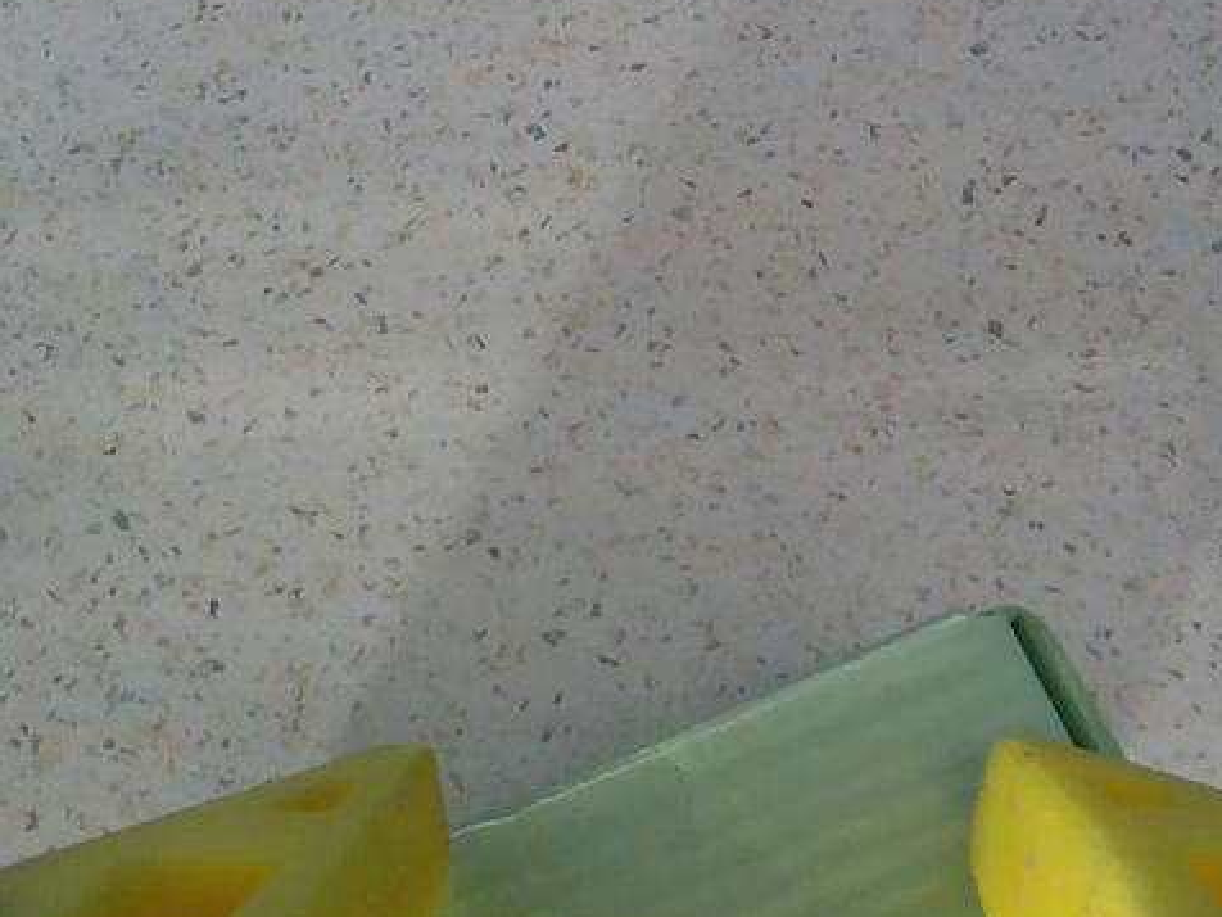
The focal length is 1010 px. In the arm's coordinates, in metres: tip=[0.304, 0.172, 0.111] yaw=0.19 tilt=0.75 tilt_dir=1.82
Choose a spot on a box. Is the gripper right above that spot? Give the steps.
Box: at (774, 851)
Where the gripper would land: (716, 795)
Gap right in the image ≈ 0.005 m
Gap up in the image ≈ -0.005 m
Image right, in the arm's axes = (cos(yaw), sin(yaw)) = (cos(0.19), sin(0.19)) = (0.982, 0.189)
Image up, in the arm's axes = (-sin(yaw), cos(yaw)) = (-0.189, 0.982)
Move = gap right × image right + gap up × image up = 0.005 × (0.982, 0.189) + (-0.005) × (-0.189, 0.982) = (0.006, -0.004) m
New position = tip + move = (0.304, 0.172) + (0.006, -0.004) = (0.310, 0.168) m
Length of the move = √(0.006² + (-0.004)²) = 0.007 m
Lined up (within 0.02 m)? 0.007 < 0.02, so yes
